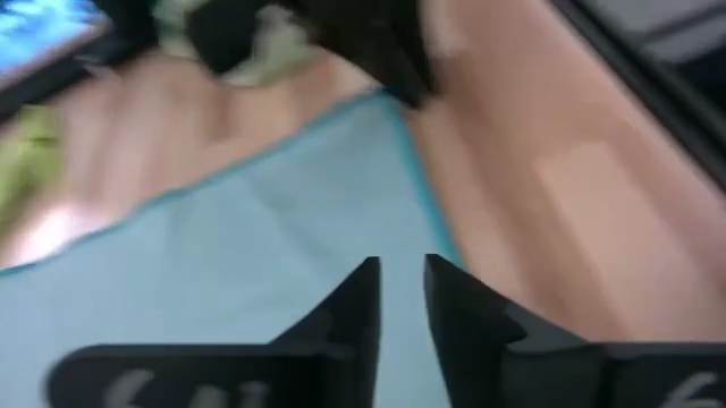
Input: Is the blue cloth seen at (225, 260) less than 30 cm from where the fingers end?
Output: yes
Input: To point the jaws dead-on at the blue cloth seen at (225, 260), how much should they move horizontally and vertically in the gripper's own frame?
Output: 9.6 cm to the left / 5.1 cm down
